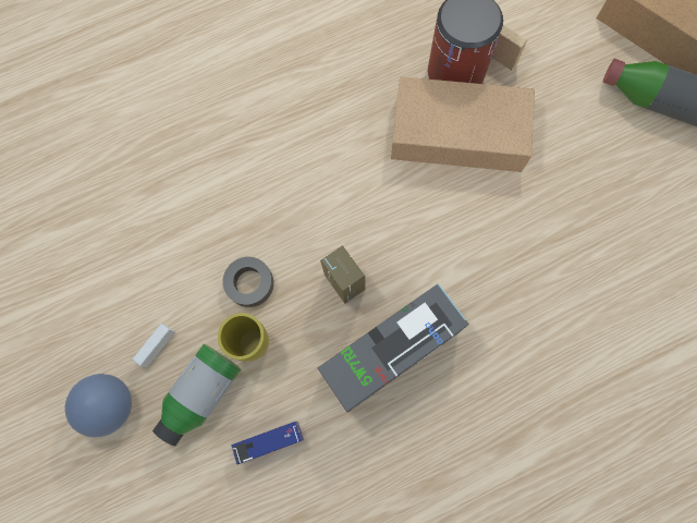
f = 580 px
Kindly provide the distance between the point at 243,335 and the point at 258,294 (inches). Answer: 2.0
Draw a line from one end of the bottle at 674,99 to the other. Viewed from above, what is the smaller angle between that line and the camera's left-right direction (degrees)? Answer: 24
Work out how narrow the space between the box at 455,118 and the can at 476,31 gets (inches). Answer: 0.2
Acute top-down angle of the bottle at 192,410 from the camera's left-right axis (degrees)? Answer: 56
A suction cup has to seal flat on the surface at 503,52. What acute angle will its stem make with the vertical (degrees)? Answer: 90
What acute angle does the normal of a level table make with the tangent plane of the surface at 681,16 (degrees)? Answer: 90
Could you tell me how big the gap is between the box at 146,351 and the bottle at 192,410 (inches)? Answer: 1.7
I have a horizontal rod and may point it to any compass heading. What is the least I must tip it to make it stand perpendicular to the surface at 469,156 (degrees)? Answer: 0
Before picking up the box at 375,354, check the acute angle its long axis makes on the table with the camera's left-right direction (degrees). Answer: 35
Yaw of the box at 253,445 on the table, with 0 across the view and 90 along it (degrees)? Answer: 20
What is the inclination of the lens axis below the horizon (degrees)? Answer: 75
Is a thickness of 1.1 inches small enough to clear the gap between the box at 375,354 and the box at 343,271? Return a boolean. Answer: true
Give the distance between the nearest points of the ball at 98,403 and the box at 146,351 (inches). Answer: 0.9
